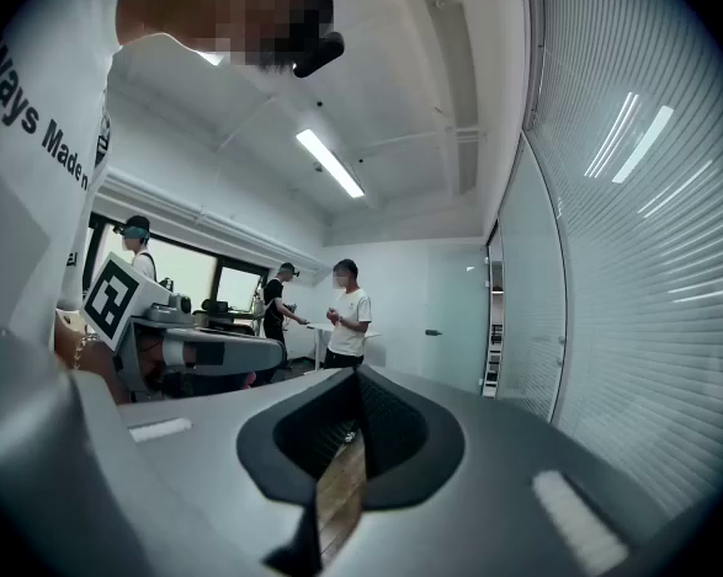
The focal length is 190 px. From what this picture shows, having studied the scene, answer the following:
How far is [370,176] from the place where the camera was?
9.402 ft

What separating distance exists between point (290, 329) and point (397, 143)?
368.8 centimetres

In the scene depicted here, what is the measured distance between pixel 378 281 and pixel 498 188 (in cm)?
230.4

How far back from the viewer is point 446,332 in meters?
2.628

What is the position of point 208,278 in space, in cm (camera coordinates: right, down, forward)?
(-235.8, -12.3, 240.0)

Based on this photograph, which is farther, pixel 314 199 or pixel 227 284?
pixel 314 199

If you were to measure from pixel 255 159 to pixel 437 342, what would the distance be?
4.004 meters

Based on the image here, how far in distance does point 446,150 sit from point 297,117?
190.2 cm

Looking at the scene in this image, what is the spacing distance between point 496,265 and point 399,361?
2.186m

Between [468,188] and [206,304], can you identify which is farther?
[468,188]

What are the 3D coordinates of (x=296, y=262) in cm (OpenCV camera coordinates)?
(-129.2, -50.6, 354.6)

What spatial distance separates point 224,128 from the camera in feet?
5.251

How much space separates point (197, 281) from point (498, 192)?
399.1cm

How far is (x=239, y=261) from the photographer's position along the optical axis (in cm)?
278.0

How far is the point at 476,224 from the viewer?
107.44 inches

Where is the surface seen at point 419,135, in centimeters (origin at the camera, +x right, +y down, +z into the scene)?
(64.2, -165.0, 162.1)

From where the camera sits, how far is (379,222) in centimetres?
357.1

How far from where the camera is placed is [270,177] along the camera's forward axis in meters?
2.616

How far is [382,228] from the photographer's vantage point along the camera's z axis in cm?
352.3

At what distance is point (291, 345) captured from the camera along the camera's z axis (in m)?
3.614

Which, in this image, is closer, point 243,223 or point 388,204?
point 243,223

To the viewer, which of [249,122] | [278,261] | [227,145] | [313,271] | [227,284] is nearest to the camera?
[249,122]

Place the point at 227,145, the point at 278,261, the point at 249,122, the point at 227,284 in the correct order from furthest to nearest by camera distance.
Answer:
the point at 278,261 > the point at 227,284 > the point at 227,145 > the point at 249,122
